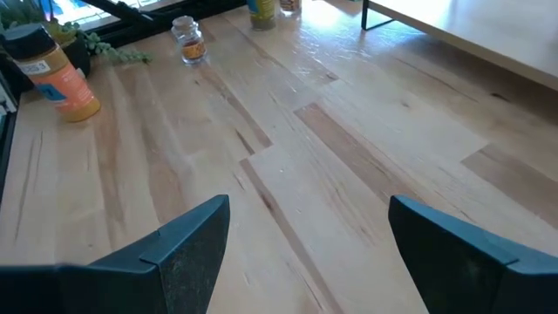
left or right of the gripper, the black cap?
A. right B. left
Answer: B
By how much should the gripper move forward to bring its tips level with the black cap?
A. 15.3 centimetres B. 23.2 centimetres C. 10.1 centimetres
Answer: B
The black cap: how far above or below the gripper axis, as the wrist camera sees it?
A. 6.9 centimetres down B. 6.9 centimetres up
Answer: B
